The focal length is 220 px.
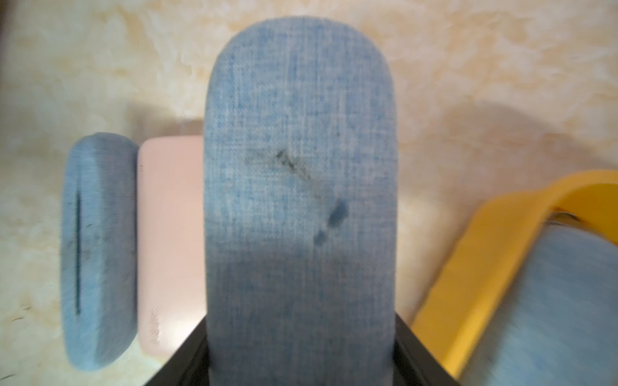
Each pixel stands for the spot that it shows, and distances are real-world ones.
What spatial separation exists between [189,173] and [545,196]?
246 millimetres

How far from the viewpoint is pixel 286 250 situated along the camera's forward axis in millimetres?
65

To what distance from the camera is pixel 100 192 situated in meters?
0.153

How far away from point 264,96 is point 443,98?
8.66 inches

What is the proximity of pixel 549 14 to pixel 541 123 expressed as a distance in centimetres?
10.8

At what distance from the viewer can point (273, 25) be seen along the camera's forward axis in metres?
0.066

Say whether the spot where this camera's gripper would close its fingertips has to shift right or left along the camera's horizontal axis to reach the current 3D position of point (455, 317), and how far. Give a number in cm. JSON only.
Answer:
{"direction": "right", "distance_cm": 9.8}

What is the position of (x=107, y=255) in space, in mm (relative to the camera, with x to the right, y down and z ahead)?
(-136, 45, 151)

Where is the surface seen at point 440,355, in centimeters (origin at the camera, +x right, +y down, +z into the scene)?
(8.4, 9.5, 13.2)

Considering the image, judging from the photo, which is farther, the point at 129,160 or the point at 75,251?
the point at 129,160

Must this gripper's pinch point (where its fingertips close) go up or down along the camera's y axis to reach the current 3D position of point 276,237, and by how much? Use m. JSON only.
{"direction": "up", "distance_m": 0.037}

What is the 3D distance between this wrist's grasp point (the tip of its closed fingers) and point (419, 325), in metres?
0.128

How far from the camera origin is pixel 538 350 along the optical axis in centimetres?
11.7

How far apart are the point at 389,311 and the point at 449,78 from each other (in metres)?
0.235

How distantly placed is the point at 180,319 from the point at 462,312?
0.659ft

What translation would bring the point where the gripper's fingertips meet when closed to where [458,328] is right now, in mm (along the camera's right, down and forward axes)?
(94, 29, 36)

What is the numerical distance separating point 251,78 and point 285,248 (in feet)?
0.159

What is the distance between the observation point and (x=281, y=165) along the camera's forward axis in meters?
0.063

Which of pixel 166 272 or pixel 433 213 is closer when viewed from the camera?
pixel 166 272

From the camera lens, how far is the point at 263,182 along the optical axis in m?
0.064

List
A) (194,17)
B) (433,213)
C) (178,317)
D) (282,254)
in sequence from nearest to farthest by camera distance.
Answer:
(282,254) < (178,317) < (433,213) < (194,17)

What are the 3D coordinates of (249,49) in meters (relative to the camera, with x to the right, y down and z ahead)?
(-0.016, -0.039, 0.066)

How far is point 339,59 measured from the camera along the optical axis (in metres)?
0.064

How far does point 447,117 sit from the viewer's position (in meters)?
0.212

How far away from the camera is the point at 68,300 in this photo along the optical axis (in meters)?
0.146

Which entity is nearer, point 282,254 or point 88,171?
point 282,254

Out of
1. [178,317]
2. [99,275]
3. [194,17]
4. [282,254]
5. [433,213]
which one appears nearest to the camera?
[282,254]
